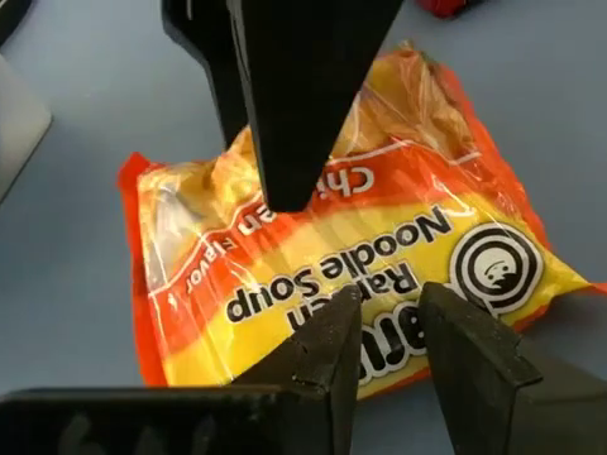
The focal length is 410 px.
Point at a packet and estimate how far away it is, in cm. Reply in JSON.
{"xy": [419, 216], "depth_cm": 11.3}
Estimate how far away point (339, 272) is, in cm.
11.2
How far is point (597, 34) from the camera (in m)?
0.144
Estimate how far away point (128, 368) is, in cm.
13.0
